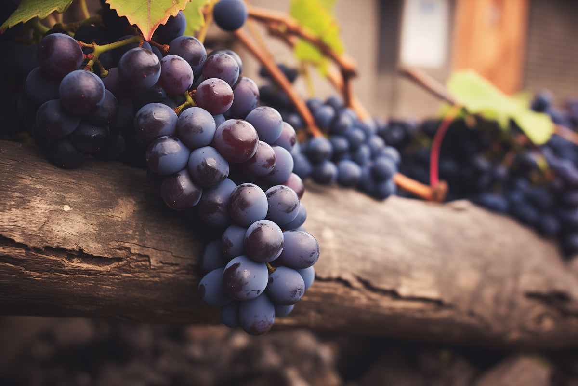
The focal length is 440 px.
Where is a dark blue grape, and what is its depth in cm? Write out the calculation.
Location: (245, 278)
Edge pixels: (222, 281), (268, 275)
Apparent span = sqrt((268 - 222)^2 + (281 - 275)^2) = 46 px
Actual span: about 1.6 cm
Distance = focal length * actual span / apparent span = 440 * 1.6 / 46 = 15.3 cm
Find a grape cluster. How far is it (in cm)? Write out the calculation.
Location: (338, 144)
Edge pixels: (260, 75), (396, 190)
Apparent span = sqrt((396 - 260)^2 + (190 - 75)^2) = 178 px
Actual span: about 10.4 cm
Distance = focal length * actual span / apparent span = 440 * 10.4 / 178 = 25.7 cm
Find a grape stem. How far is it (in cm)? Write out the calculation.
Location: (281, 82)
Edge pixels: (239, 29), (321, 135)
Apparent span = sqrt((321 - 239)^2 + (135 - 29)^2) = 134 px
Actual span: about 7.6 cm
Distance = focal length * actual span / apparent span = 440 * 7.6 / 134 = 25.0 cm
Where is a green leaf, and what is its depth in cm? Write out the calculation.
Location: (499, 104)
Edge pixels: (448, 79), (552, 133)
Apparent span = sqrt((552 - 448)^2 + (133 - 79)^2) = 117 px
Actual span: about 8.4 cm
Distance = focal length * actual span / apparent span = 440 * 8.4 / 117 = 31.6 cm
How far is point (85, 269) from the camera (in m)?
0.17
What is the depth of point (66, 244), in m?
0.17
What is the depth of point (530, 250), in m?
0.29
